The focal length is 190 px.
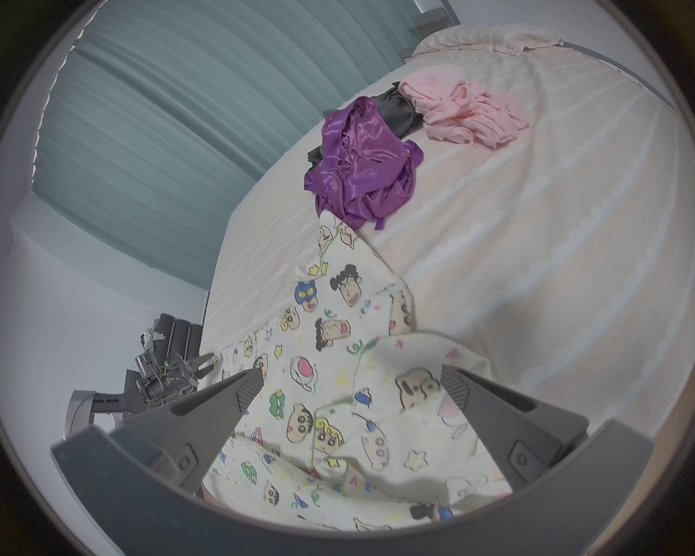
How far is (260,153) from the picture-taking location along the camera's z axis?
3.732 feet

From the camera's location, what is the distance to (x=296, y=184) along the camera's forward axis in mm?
567

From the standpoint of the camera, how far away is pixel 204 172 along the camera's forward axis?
1.102 meters

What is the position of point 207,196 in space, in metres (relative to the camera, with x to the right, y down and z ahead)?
(-1.155, -0.681, 1.254)

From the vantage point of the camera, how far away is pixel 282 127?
104.2 cm

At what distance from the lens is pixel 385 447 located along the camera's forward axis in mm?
148

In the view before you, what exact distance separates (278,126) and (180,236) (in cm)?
137.2

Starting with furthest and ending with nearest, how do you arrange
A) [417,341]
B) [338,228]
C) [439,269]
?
[338,228] > [439,269] > [417,341]

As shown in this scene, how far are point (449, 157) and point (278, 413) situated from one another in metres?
0.483

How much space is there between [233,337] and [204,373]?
5.69 inches

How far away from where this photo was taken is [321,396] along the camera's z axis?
215 millimetres

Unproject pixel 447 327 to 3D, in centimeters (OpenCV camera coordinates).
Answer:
(9.8, 4.8, 16.8)

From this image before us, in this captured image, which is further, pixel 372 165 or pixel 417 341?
pixel 372 165

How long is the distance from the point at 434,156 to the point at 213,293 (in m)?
0.879

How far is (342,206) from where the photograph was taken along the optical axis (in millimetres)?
269

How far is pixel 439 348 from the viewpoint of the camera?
139 millimetres

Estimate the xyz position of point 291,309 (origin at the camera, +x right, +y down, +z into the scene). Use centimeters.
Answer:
(-9.2, 5.1, 29.8)

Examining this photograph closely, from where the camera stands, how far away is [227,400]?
0.058 metres

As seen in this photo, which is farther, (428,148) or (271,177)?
(271,177)

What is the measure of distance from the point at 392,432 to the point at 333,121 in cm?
52.0

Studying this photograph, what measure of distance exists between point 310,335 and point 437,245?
21.0 centimetres

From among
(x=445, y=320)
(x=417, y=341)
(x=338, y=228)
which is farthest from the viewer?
(x=338, y=228)

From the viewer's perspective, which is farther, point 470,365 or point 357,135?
point 357,135
